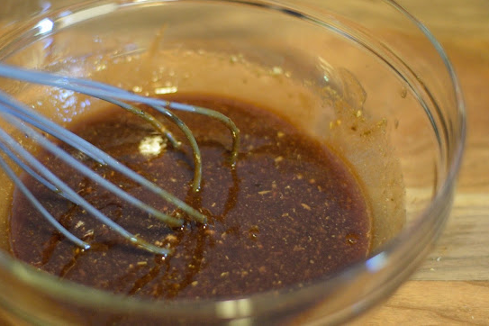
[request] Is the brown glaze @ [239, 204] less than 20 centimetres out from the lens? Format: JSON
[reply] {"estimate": false}
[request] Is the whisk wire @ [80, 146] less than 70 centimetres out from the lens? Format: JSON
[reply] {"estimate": true}
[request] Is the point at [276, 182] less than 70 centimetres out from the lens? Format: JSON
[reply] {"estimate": true}
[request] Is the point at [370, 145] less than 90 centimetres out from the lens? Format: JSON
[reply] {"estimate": true}
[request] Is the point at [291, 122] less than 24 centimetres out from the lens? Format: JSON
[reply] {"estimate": false}
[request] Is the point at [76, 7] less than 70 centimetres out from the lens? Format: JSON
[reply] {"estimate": true}
